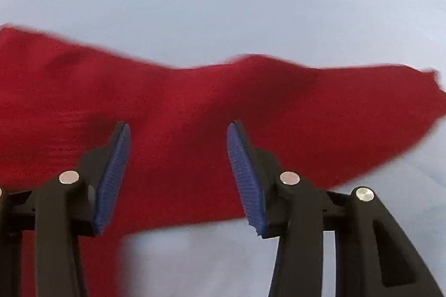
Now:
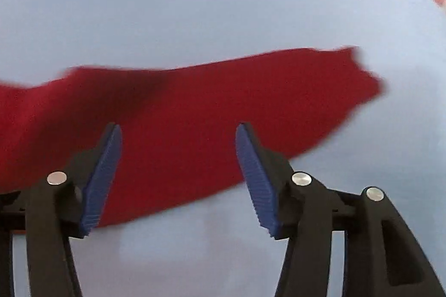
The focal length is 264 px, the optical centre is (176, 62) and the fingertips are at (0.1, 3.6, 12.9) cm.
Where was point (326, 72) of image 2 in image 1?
[416, 89]
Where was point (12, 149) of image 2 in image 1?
[167, 133]
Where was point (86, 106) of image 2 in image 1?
[253, 95]
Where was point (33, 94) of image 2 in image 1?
[185, 76]
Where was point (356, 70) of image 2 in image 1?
[437, 91]
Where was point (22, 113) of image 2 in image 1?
[174, 96]
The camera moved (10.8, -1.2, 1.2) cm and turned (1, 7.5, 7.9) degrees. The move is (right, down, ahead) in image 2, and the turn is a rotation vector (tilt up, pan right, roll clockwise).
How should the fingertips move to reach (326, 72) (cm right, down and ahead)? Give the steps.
Same point in image 1: (416, 89)
Lens distortion: too large to triangulate
Depth: about 23.5 cm
Right of the camera: about 15.2 cm
Down from the camera: about 0.9 cm
From the fingertips = (right, down, depth) - fingertips = (15.2, 0.9, 23.5) - (0.1, 3.6, 12.9) = (15.1, -2.7, 10.6) cm
If I closed now, would that point be between the fingertips? no
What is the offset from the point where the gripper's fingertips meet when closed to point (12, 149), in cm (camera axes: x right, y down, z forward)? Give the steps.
Same point in image 1: (167, 133)
Lens distortion: too large to triangulate
Depth: about 17.4 cm
Right of the camera: about -13.2 cm
Down from the camera: about 6.9 cm
From the fingertips = (right, down, depth) - fingertips = (-13.2, 6.9, 17.4) - (0.1, 3.6, 12.9) = (-13.3, 3.3, 4.5) cm
If I closed now, would that point be between the fingertips? no
